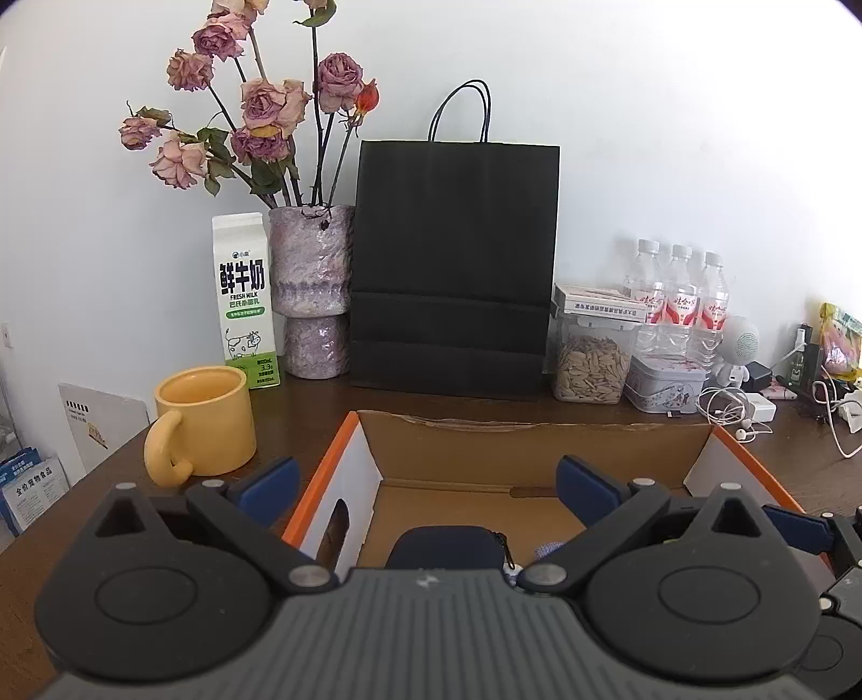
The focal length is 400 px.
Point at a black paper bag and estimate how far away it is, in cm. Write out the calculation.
Pixel: (456, 264)
Opposite edges: (354, 236), (554, 247)
Apparent size = √((554 - 354)² + (247 - 236)²) = 200 px
True size ≈ 24.9 cm
Depth = focal length × true size / apparent size = 400 × 24.9 / 200 = 49.8 cm
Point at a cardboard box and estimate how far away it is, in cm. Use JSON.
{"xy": [539, 431], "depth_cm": 31.1}
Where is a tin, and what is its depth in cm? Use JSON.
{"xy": [667, 384], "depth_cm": 47.1}
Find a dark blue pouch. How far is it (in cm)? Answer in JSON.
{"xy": [447, 547], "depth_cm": 22.8}
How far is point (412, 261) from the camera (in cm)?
49.2
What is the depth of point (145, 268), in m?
0.650
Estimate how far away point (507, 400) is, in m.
0.520
